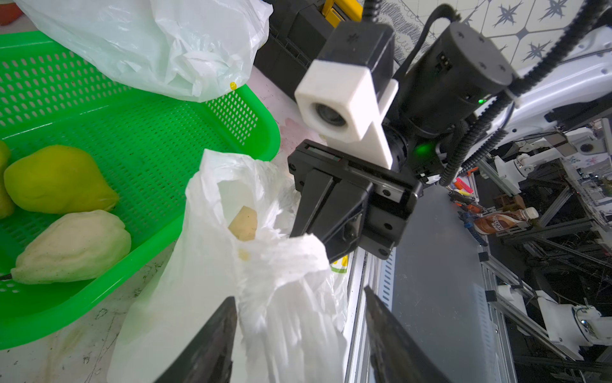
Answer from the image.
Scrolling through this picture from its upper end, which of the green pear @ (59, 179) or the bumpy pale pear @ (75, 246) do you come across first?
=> the green pear
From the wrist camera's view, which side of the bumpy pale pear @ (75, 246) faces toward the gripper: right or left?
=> right
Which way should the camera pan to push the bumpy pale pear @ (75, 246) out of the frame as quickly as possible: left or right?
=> right
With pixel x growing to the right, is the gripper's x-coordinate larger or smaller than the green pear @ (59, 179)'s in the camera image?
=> larger
